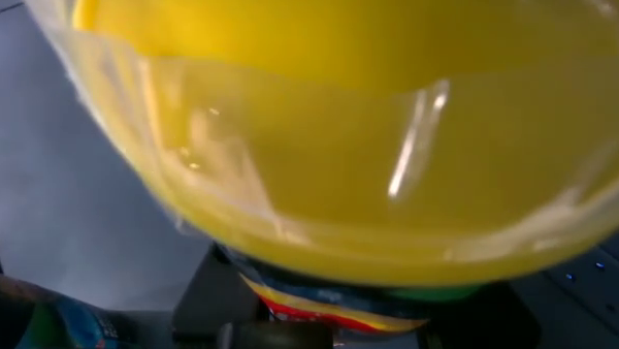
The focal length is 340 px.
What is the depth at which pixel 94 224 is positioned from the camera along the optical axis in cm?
23.5

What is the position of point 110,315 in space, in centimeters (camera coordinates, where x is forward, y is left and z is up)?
(19.9, 11.9, -8.5)

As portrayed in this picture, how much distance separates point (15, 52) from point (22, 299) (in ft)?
1.067

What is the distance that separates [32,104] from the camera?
299mm

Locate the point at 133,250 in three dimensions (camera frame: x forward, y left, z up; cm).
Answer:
(22.5, 11.9, -5.1)

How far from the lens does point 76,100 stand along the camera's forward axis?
0.991ft

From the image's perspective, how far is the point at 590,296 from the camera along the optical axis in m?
0.200

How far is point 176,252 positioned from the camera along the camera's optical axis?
0.738 feet

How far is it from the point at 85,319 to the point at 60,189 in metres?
0.128

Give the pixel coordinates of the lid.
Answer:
(337, 113)

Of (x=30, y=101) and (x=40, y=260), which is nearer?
(x=40, y=260)

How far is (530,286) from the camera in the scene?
21.6 centimetres

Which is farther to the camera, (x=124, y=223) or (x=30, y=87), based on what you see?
(x=30, y=87)

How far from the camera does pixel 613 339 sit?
19.9 cm

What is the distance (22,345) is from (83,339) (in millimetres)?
33

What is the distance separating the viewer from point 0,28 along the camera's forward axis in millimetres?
361
